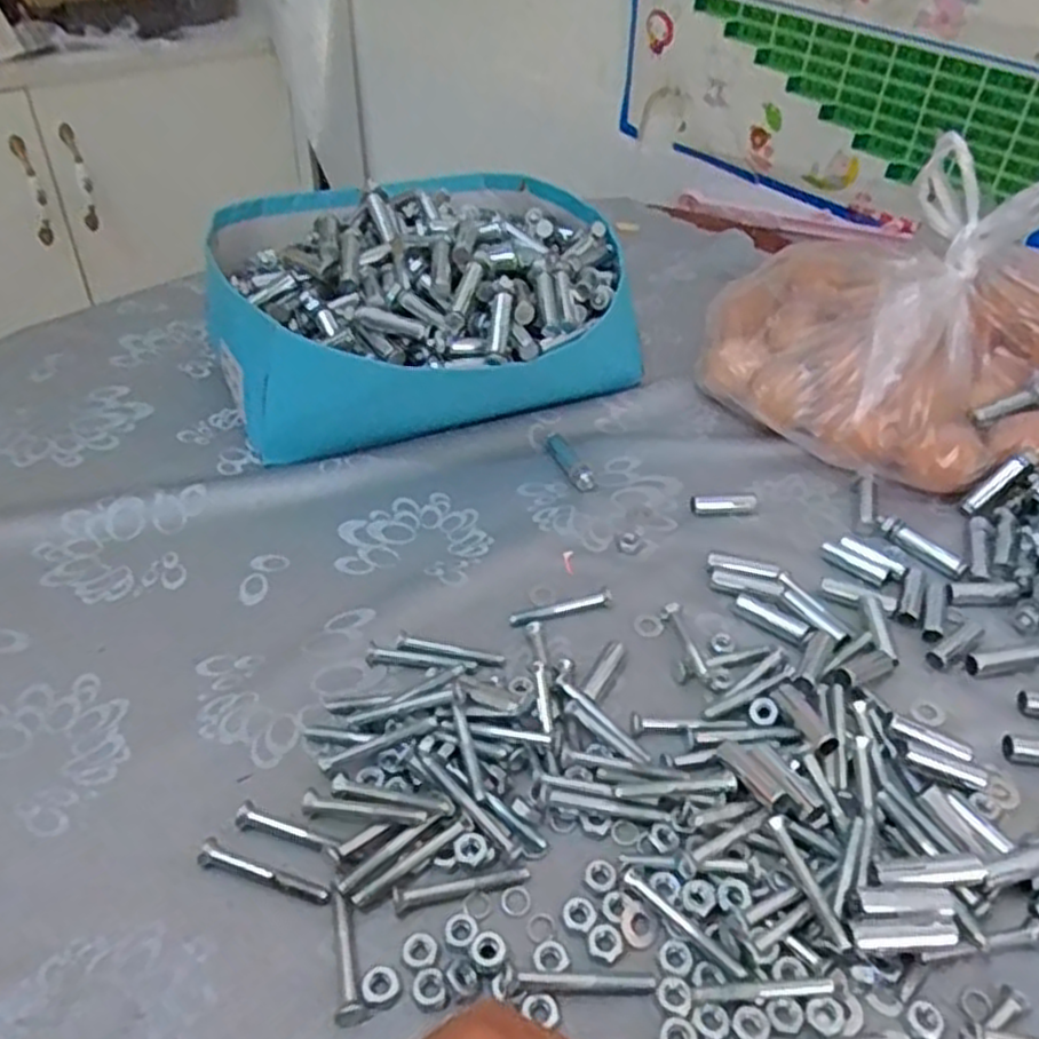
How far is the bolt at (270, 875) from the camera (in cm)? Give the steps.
Edges: (199, 852), (330, 895)
True size ≈ 5.5 cm
Size in the image = sqrt((330 - 199)^2 + (895 - 852)^2) = 138 px
Focal length ≈ 870 px
Depth = focal length * true size / size in the image = 870 * 5.5 / 138 = 34.7 cm
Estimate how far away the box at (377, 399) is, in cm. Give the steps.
Edges: (207, 338), (621, 249)
True size ≈ 30.2 cm
Size in the image = sqrt((621 - 207)^2 + (338 - 249)^2) = 423 px
Depth = focal length * true size / size in the image = 870 * 30.2 / 423 = 62.1 cm
